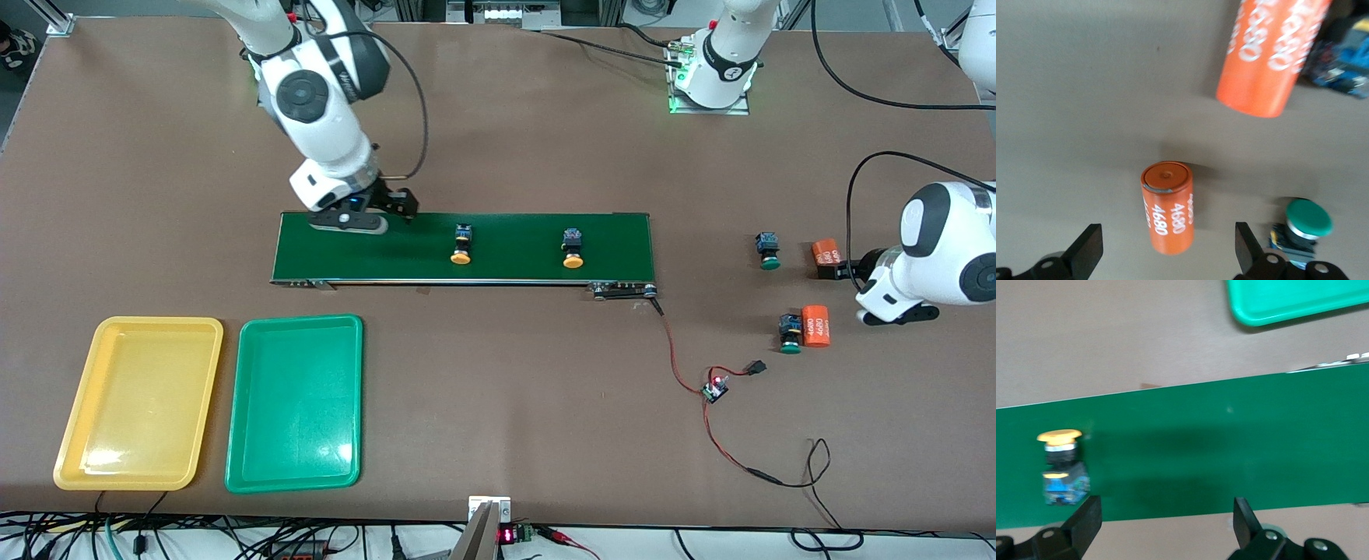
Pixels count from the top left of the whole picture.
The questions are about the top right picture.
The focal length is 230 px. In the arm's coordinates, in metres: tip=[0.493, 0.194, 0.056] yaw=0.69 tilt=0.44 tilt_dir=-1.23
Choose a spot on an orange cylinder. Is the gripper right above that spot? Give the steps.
Orange cylinder: pixel (1168, 206)
Going straight down, the gripper lands at: (1177, 202)
Gap right in the image ~ -0.007 m
Gap up in the image ~ -0.004 m
Image right, in the arm's axes = (cos(yaw), sin(yaw)) = (cos(0.69), sin(0.69)) = (0.771, 0.637)
Image up, in the arm's axes = (-sin(yaw), cos(yaw)) = (-0.637, 0.771)
Move = gap right * image right + gap up * image up = -0.007 * (0.771, 0.637) + (-0.004) * (-0.637, 0.771) = (-0.003, -0.008) m
New position = tip + move = (0.493, 0.194) + (-0.003, -0.008) = (0.490, 0.186) m
Length of the move = sqrt((-0.003)**2 + (-0.008)**2) = 0.009 m
Lined up (within 0.02 m)? 0.009 < 0.02, so yes
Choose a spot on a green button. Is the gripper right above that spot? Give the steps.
Green button: pixel (1305, 224)
Going straight down, the gripper lands at: (1177, 202)
Gap right in the image ~ 0.109 m
Gap up in the image ~ -0.023 m
Image right, in the arm's axes = (cos(yaw), sin(yaw)) = (cos(0.69), sin(0.69)) = (0.771, 0.637)
Image up, in the arm's axes = (-sin(yaw), cos(yaw)) = (-0.637, 0.771)
Move = gap right * image right + gap up * image up = 0.109 * (0.771, 0.637) + (-0.023) * (-0.637, 0.771) = (0.099, 0.052) m
New position = tip + move = (0.493, 0.194) + (0.099, 0.052) = (0.592, 0.246) m
Length of the move = sqrt(0.099**2 + 0.052**2) = 0.112 m
Lined up (within 0.02 m)? 0.112 >= 0.02, so no
